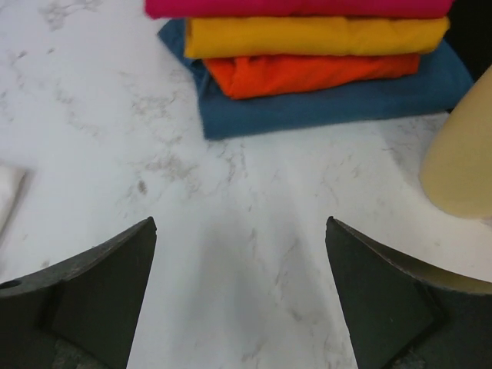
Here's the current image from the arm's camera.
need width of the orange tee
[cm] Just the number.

2.6

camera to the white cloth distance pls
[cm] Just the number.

21.7

